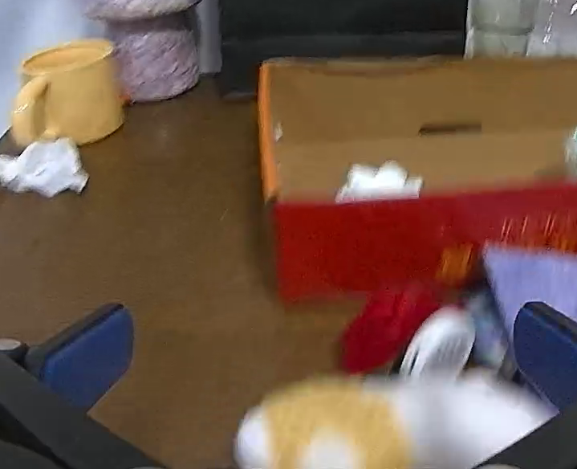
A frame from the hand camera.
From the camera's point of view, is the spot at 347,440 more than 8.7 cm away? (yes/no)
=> Yes.
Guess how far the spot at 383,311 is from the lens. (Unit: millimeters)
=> The depth is 265 mm.
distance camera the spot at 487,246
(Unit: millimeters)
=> Somewhere near 314 mm.
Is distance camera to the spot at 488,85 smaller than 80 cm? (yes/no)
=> Yes.
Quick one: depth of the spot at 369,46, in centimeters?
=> Roughly 58.7 cm from the viewpoint.
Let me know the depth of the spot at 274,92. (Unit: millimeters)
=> 490 mm or so.
